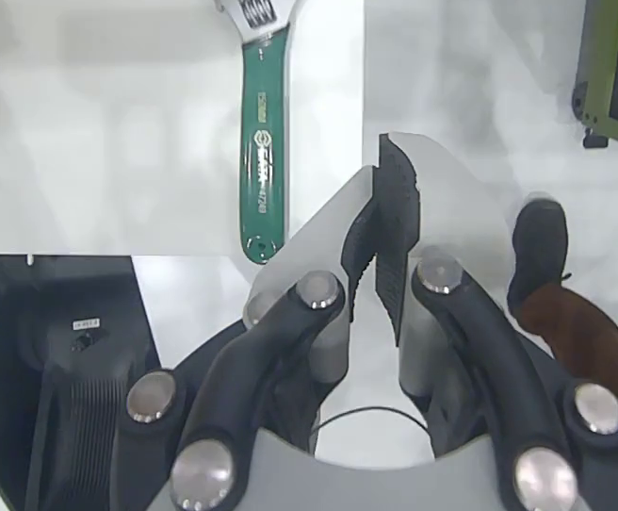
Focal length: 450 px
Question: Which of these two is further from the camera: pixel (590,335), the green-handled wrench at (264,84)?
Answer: Pixel (590,335) lies farther out.

